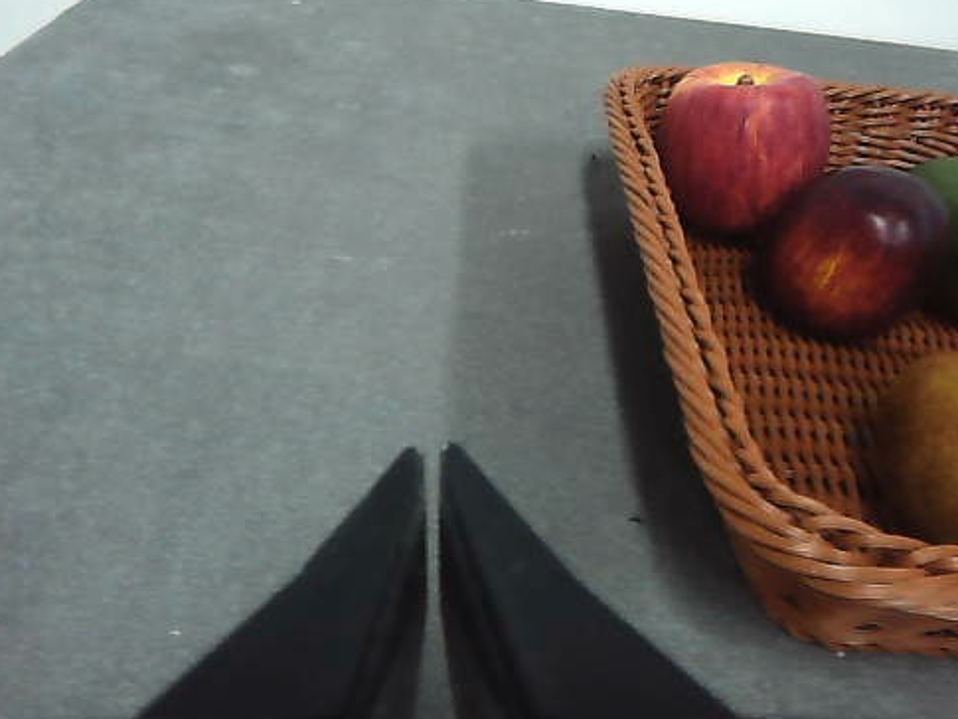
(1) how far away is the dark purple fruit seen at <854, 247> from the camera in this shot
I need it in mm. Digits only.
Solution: 312
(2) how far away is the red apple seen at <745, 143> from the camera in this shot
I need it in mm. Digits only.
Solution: 356
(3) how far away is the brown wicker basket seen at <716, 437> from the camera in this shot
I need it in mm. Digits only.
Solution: 212
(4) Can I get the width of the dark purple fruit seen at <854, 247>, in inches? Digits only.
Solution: 2.7
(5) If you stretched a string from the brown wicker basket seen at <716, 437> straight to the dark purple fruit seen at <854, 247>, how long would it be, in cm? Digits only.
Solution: 13.6
